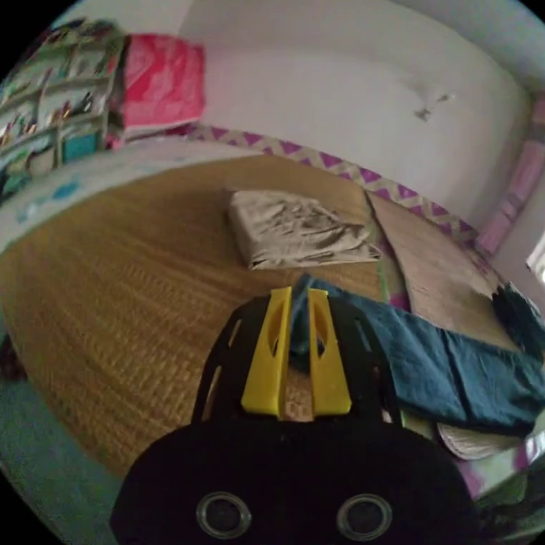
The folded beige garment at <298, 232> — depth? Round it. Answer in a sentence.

In camera coordinates, the folded beige garment at <298, 232> has a depth of 48 cm.

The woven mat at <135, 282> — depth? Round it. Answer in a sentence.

In camera coordinates, the woven mat at <135, 282> has a depth of 30 cm.

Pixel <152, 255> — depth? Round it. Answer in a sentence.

In camera coordinates, pixel <152, 255> has a depth of 35 cm.

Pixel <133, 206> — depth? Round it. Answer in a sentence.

In camera coordinates, pixel <133, 206> has a depth of 48 cm.

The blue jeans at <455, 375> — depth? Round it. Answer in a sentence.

In camera coordinates, the blue jeans at <455, 375> has a depth of 26 cm.

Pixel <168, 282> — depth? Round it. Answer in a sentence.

In camera coordinates, pixel <168, 282> has a depth of 31 cm.

